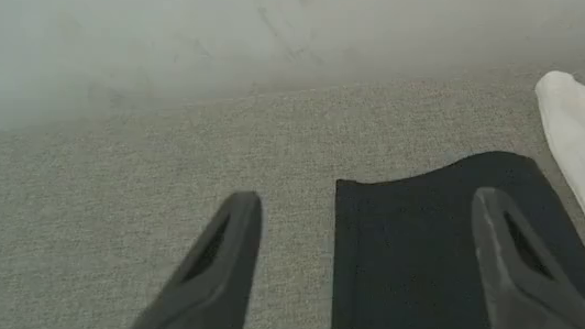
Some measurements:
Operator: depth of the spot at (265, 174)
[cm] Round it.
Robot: 30 centimeters.
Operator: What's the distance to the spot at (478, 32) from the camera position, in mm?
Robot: 405 millimeters.
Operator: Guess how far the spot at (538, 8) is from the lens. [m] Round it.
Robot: 0.38 meters.
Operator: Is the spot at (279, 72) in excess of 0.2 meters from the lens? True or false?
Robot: True.
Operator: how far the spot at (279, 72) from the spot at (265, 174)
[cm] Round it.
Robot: 17 centimeters.
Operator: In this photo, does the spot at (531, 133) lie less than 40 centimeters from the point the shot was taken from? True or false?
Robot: True.
